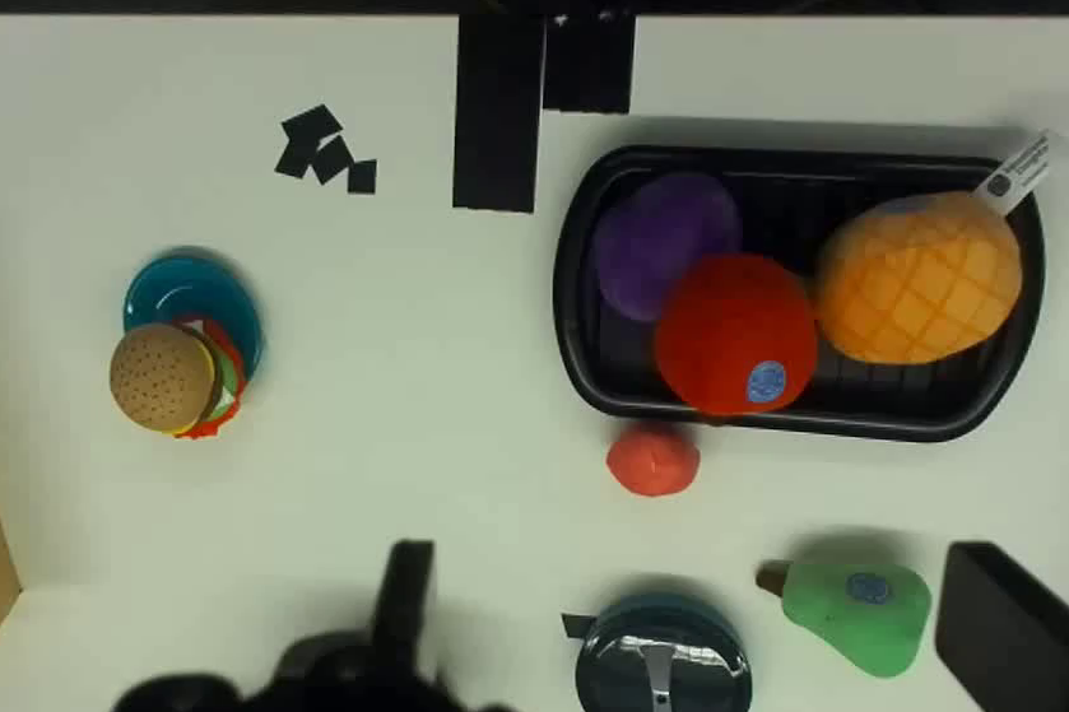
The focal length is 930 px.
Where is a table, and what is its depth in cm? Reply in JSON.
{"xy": [398, 477], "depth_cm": 63.0}
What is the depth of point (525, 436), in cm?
60.1
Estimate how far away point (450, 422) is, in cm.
60.9
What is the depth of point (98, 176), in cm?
60.2
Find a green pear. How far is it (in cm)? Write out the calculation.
Pixel: (860, 614)
Endpoints: (842, 655), (845, 565)
Size in the image = √((845 - 842)² + (655 - 565)²) = 90 px
True size ≈ 5.3 cm
Depth = focal length × true size / size in the image = 930 × 5.3 / 90 = 54.8 cm
